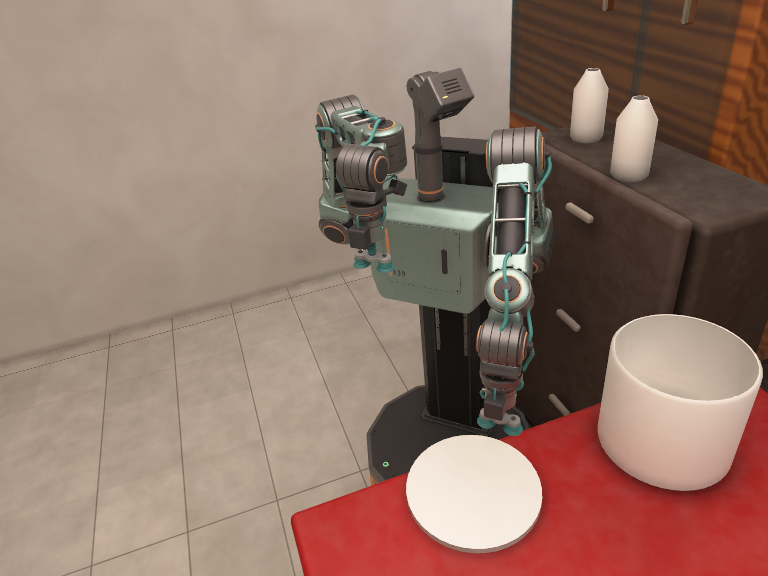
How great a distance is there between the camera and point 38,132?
2.491 m

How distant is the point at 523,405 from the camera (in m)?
2.174

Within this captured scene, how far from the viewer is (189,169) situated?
9.134ft

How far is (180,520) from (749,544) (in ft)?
5.809

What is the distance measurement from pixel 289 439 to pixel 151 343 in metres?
1.080

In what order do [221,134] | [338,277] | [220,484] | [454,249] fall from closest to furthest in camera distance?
[454,249], [220,484], [221,134], [338,277]

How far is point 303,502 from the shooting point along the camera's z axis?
2084 mm

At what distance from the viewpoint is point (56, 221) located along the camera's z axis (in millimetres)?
2698

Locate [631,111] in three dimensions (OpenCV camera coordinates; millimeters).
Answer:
(566, -404, 1320)

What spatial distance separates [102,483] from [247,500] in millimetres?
608

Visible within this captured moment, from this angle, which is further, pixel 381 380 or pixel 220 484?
pixel 381 380

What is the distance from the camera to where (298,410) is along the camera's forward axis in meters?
2.471

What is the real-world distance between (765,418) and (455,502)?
712 mm

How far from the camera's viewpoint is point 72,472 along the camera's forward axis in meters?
2.303

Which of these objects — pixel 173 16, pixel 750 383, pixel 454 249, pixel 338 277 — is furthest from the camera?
pixel 338 277

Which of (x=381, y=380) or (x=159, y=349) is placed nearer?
(x=381, y=380)

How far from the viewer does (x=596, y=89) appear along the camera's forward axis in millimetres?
1543

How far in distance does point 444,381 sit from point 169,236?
174.0 centimetres

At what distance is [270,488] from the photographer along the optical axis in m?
2.148

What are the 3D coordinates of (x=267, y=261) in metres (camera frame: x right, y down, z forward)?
(-0.640, -0.146, 3.173)

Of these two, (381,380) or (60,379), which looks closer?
(381,380)

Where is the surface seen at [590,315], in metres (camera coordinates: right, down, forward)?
(0.568, 0.076, 1.587)

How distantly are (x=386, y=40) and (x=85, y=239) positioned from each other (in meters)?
1.743
